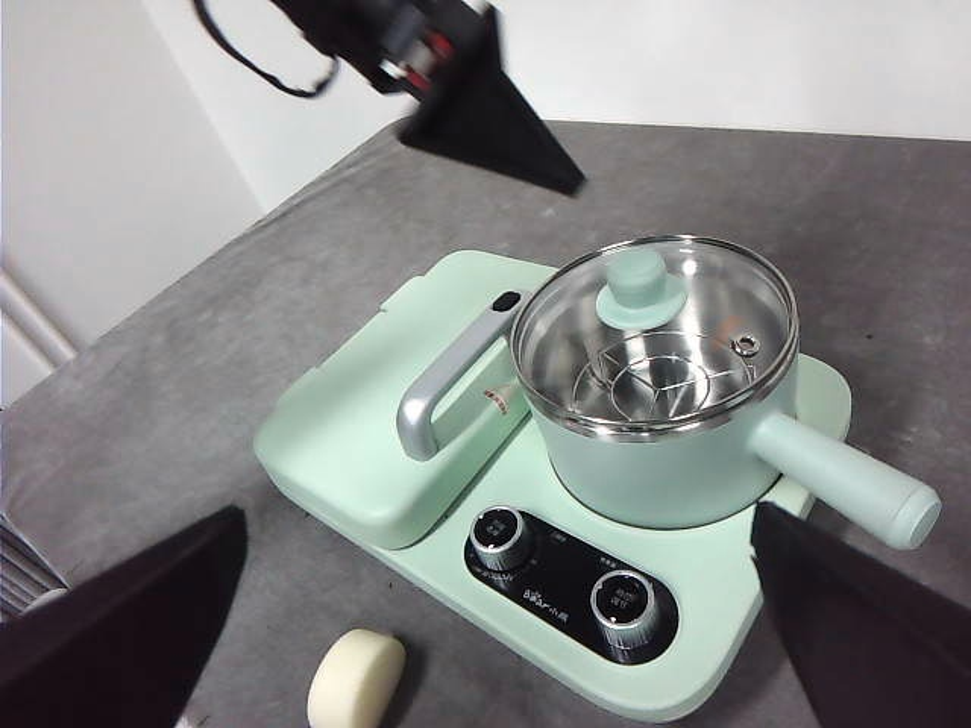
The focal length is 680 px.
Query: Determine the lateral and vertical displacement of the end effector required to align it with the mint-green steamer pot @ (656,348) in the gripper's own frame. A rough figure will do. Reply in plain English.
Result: It's 92 mm to the right and 64 mm down in the gripper's frame.
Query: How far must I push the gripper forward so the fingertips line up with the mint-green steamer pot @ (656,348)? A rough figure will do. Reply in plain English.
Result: I'd say 268 mm.
